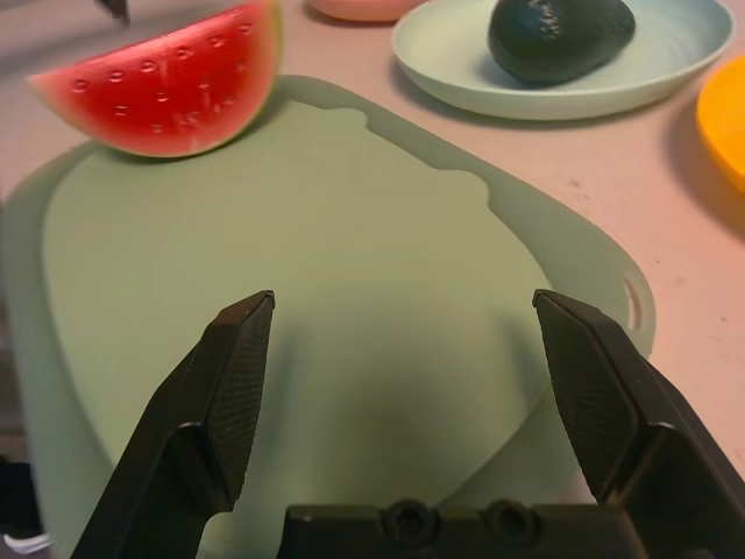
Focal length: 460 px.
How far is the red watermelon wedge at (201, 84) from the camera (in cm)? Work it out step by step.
True size ≈ 10.2 cm
Edge pixels: (78, 127), (278, 58)
Size in the image = √((278 − 78)² + (127 − 58)²) = 212 px
Depth = focal length × true size ÷ size in the image = 460 × 10.2 ÷ 212 = 22.1 cm
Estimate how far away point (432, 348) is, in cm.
14.6
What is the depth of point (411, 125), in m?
0.24
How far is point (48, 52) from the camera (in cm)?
40.0
